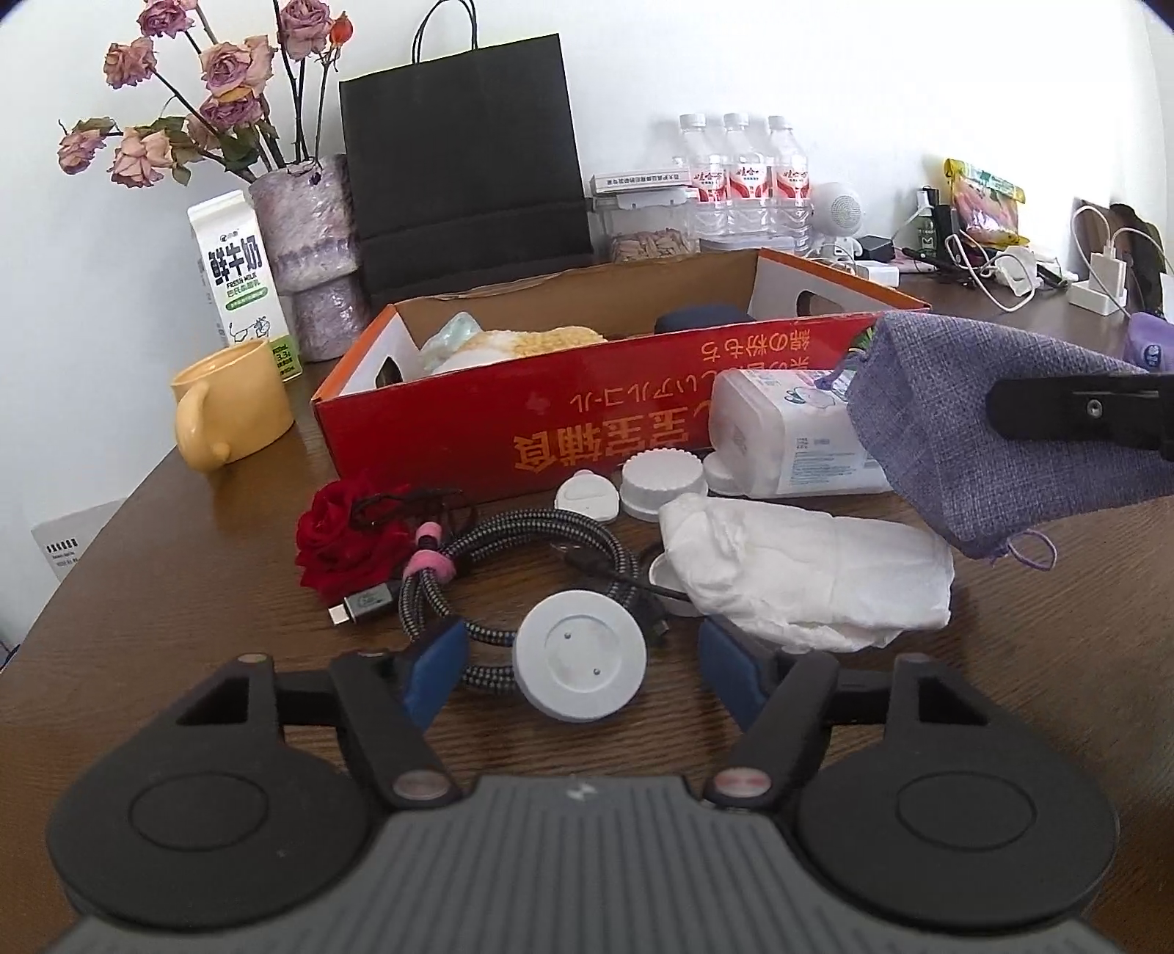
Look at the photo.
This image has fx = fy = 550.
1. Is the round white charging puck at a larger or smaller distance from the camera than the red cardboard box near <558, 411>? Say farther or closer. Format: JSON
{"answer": "closer"}
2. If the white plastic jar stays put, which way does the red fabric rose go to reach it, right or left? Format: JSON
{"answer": "right"}
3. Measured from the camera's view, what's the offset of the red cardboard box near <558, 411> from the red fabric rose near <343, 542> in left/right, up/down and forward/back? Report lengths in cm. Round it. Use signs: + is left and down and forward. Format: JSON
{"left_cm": -9, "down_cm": -6, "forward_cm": 4}
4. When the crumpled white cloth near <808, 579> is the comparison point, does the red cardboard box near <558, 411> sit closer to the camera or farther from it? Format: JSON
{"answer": "farther"}
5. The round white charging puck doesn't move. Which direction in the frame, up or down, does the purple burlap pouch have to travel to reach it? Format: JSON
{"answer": "down"}
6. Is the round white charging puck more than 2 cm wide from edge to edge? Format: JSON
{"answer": true}
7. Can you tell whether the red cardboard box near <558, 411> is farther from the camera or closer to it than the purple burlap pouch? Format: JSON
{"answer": "farther"}
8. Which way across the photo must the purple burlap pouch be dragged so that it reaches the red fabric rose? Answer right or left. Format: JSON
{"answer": "left"}
